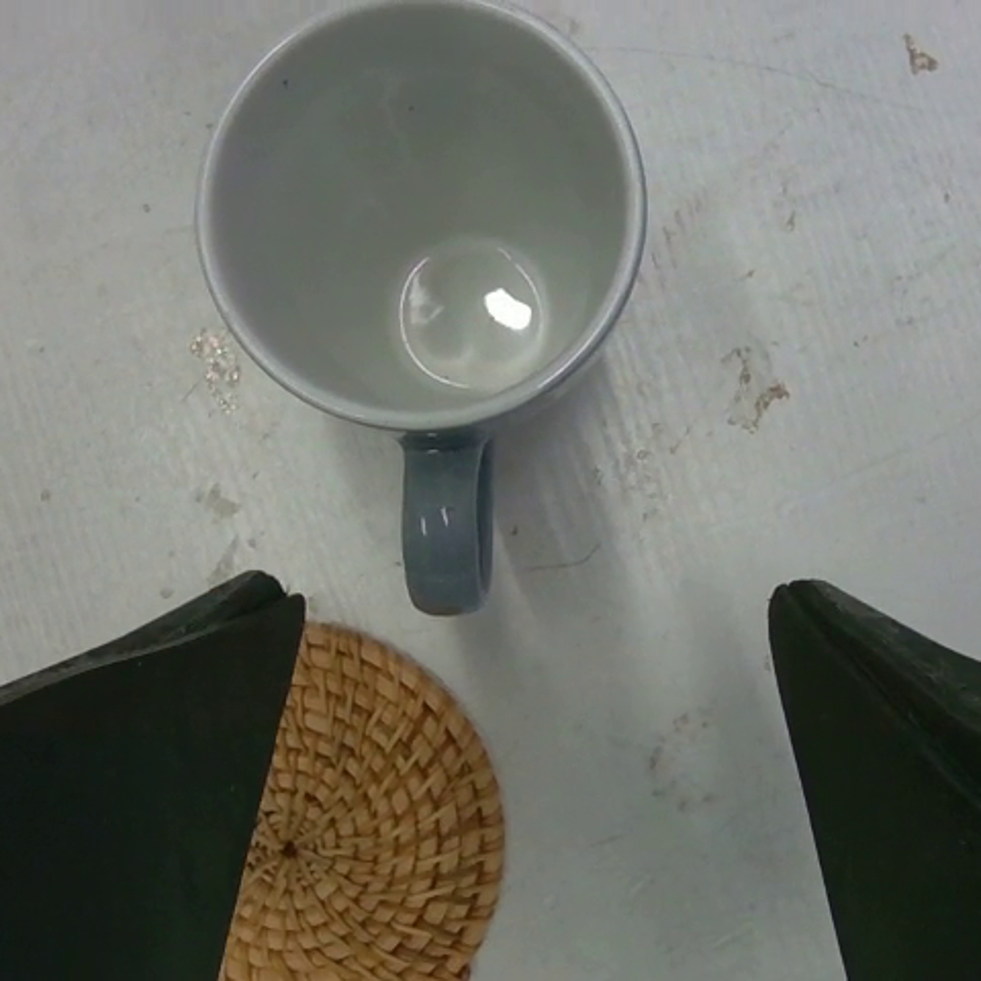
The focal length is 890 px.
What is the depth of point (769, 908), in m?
0.216
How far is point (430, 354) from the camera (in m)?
0.222
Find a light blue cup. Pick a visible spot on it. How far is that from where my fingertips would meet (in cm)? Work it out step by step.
Where the fingertips would meet: at (529, 598), depth ≈ 14.9 cm
Light blue cup: at (424, 178), depth ≈ 18.2 cm
Ahead = object depth - fingertip depth = 18.2 - 14.9 = 3.3 cm
Right of the fingertips ≈ -2.2 cm
Down from the fingertips ≈ -8.2 cm
Straight-line distance = √(ahead² + right² + down²) = √(3.3² + (-2.2)² + (-8.2)²) = 9.1 cm
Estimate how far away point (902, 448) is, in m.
0.219
